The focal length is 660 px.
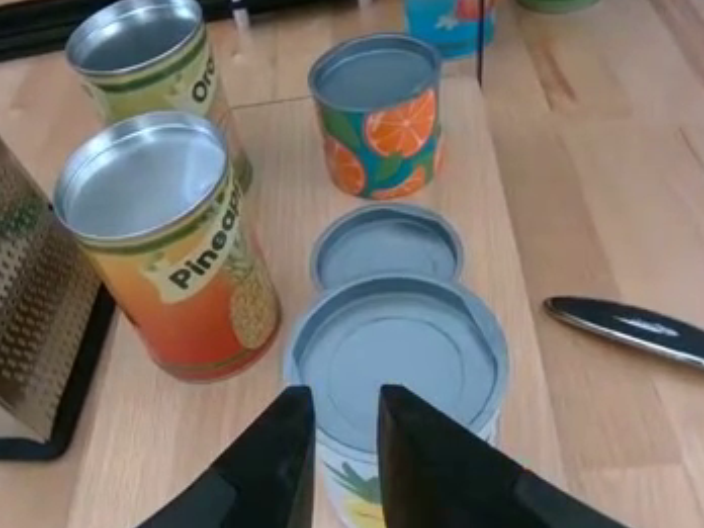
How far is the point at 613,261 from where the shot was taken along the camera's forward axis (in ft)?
1.198

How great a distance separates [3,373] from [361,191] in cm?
20.0

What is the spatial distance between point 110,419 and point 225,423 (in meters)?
0.055

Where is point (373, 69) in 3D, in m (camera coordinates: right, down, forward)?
(0.009, -0.096, 0.333)

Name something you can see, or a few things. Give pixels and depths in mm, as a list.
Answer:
- orange can (377, 112): 309 mm
- pale-blue-topped can (397, 359): 198 mm
- pineapple can (164, 229): 218 mm

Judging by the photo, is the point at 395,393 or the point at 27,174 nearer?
the point at 395,393

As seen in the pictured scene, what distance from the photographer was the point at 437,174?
35.9 cm

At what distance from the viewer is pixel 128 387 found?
11.55 inches

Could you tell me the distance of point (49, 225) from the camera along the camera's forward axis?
342 millimetres

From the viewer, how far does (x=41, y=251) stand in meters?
0.334

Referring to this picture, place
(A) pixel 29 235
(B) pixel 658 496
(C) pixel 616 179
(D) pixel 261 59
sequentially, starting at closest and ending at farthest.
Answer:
(B) pixel 658 496
(A) pixel 29 235
(C) pixel 616 179
(D) pixel 261 59

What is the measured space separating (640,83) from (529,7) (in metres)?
0.121

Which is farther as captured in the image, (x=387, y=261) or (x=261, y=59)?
(x=261, y=59)

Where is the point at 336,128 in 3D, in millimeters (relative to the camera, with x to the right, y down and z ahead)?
(-8, -66, 324)

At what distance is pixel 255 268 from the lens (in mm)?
267

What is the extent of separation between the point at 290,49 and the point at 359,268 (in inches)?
12.29

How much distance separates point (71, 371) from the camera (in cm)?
34.9

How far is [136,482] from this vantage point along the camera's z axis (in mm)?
262
